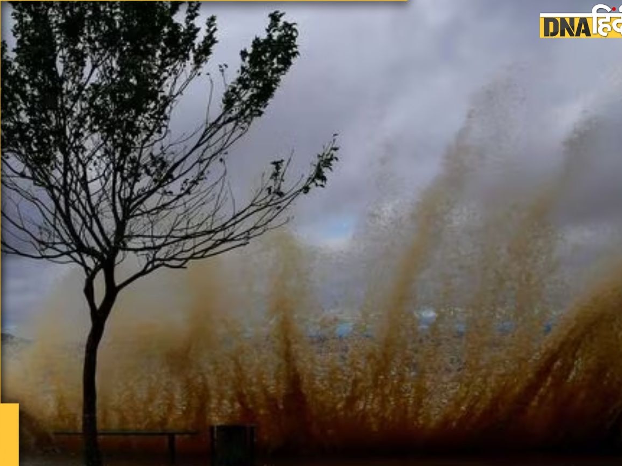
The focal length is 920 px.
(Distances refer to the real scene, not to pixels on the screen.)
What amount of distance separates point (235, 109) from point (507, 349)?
8033mm

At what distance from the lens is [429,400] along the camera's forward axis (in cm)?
1710

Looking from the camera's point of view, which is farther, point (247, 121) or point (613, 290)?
point (613, 290)

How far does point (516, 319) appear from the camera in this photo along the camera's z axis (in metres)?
17.2

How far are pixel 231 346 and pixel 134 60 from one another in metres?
7.71

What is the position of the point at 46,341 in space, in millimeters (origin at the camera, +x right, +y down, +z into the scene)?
(-5427, 2226, 18893)

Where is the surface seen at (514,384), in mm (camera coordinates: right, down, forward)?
(3768, 2816, 17060)

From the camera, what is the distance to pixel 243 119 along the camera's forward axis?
11.8m

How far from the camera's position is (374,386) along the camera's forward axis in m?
17.1

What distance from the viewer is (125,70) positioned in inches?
434

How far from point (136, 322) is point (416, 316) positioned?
5.46 meters

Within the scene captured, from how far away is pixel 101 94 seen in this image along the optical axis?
1101cm

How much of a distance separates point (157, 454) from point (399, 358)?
15.6 ft

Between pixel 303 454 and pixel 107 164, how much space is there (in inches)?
290

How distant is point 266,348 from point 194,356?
1417mm

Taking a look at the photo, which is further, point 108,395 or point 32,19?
point 108,395

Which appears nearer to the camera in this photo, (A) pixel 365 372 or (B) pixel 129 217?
(B) pixel 129 217

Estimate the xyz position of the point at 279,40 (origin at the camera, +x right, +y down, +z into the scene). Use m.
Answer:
(-0.40, -2.41, 11.50)

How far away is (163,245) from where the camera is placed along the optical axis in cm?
1120

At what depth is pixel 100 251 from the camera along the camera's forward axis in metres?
11.1

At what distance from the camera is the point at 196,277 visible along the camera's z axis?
57.5 ft
